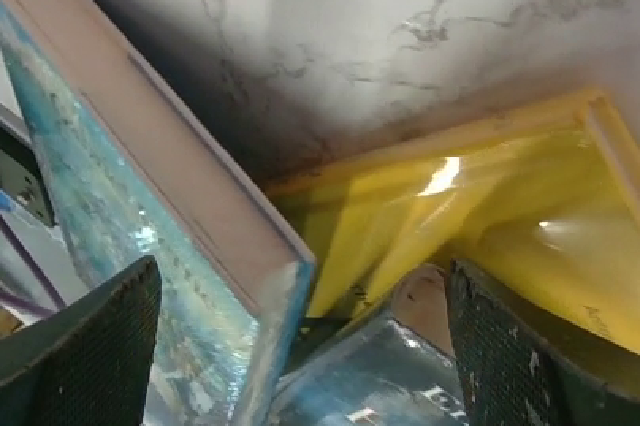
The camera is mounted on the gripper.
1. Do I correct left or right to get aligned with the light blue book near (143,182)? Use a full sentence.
Compared with the jaws, the light blue book near (143,182) is off to the left.
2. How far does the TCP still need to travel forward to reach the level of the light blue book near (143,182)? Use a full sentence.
Moving straight along its axis, the tool tip reaches the level of the light blue book near (143,182) after 1 inch.
